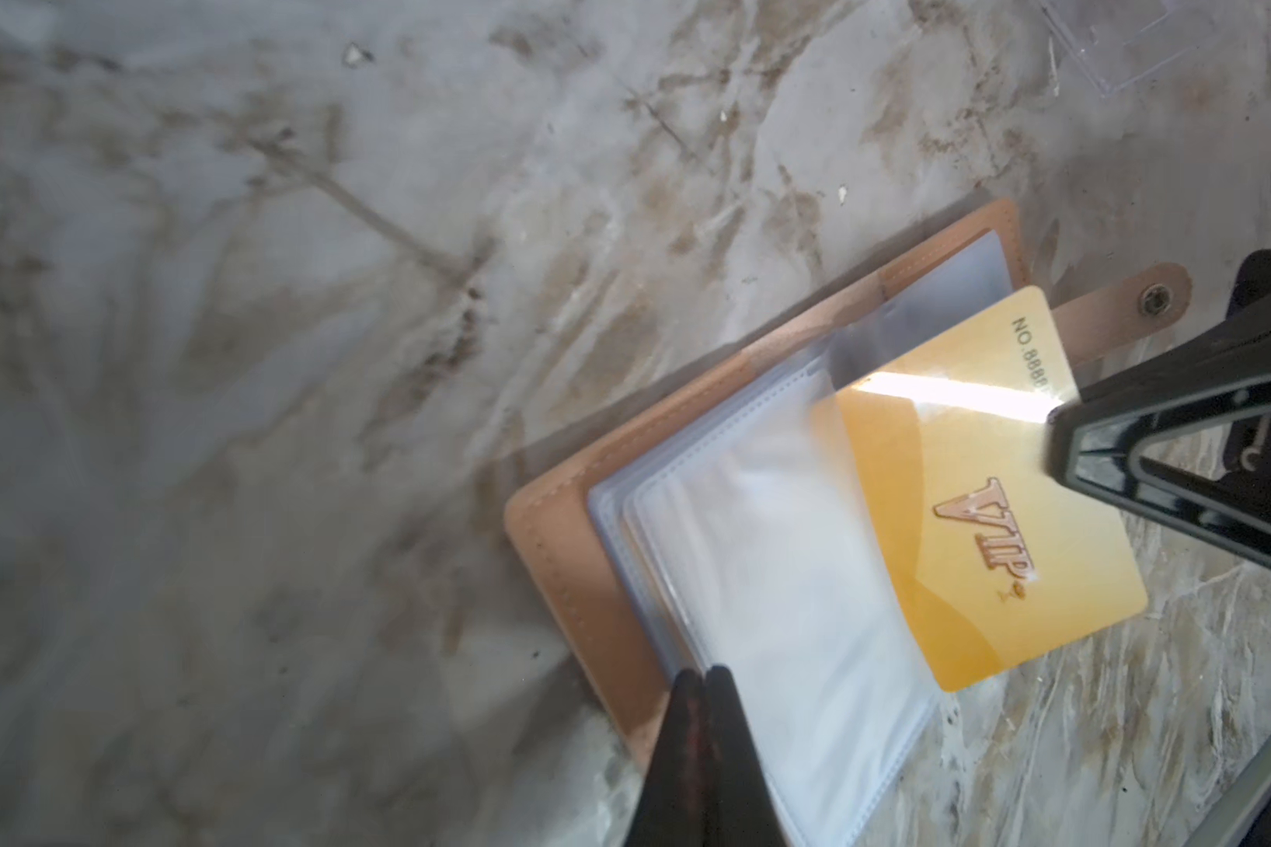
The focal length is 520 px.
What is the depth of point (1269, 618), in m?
0.283
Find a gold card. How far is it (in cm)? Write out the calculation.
Pixel: (1009, 560)
Opposite edges: (934, 339), (1041, 653)
Apparent size = √((1041 - 934)² + (653 - 339)²) = 332 px
Physical size ≈ 8.0 cm
Distance from the camera = focal length × physical size / apparent size = 520 × 8.0 / 332 = 12.5 cm
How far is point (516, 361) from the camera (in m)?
0.094
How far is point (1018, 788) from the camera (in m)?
0.172
